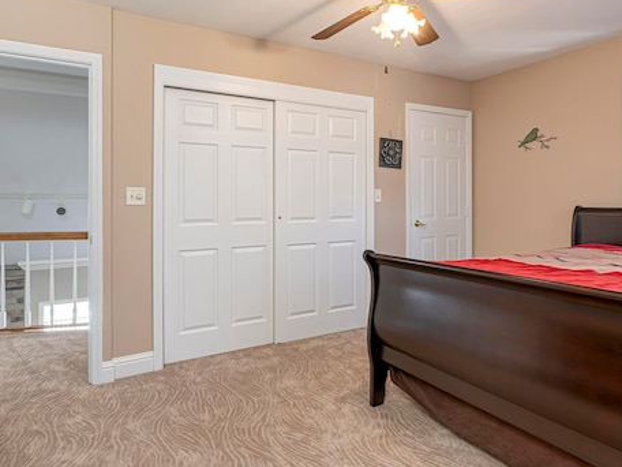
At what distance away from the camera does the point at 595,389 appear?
1.34 meters

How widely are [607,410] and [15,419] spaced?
2.66 m

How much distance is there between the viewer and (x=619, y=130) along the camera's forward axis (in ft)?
11.1

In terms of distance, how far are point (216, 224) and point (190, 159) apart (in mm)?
514

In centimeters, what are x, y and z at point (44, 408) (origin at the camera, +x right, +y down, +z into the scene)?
(-149, 98, 237)

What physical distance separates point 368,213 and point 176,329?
192 centimetres

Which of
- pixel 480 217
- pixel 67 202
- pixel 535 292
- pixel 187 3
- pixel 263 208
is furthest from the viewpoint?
pixel 67 202

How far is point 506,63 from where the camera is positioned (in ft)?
12.9

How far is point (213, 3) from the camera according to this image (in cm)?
273

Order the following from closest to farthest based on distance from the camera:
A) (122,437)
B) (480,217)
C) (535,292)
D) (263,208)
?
1. (535,292)
2. (122,437)
3. (263,208)
4. (480,217)

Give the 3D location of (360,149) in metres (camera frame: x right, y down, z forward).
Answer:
(0.44, -0.75, 3.85)

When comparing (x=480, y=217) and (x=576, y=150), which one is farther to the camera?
(x=480, y=217)

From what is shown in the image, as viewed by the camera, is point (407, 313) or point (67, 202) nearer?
point (407, 313)

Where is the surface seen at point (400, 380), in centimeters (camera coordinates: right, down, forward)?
(47, 78, 227)

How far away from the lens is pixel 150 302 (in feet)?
9.71

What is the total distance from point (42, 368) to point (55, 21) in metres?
2.29

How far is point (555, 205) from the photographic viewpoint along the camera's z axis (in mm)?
3838

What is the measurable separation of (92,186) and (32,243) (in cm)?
396

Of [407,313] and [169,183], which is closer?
[407,313]

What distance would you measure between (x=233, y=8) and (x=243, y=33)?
0.40 meters

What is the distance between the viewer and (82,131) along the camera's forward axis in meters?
5.74

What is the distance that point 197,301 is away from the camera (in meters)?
3.17

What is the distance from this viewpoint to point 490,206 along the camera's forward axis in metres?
4.43
